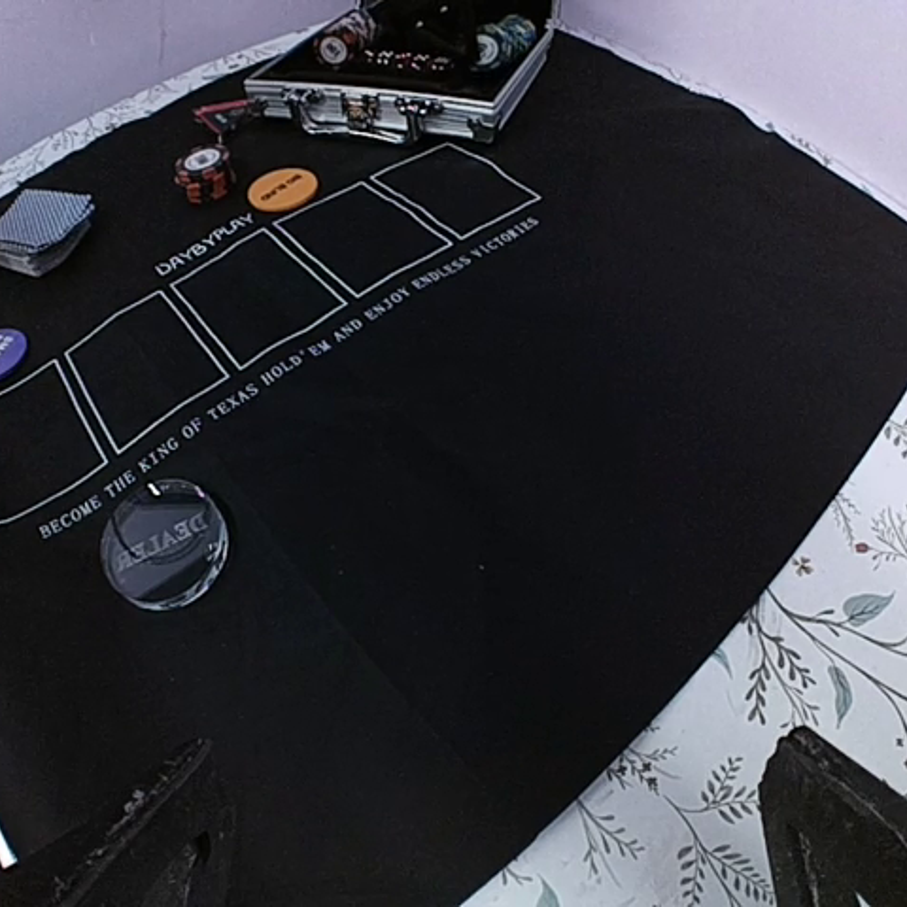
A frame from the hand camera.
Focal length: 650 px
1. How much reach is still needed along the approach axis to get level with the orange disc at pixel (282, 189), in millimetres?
371 mm
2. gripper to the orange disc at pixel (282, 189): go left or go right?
left
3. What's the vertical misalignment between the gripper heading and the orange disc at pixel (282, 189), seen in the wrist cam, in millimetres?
79 mm up
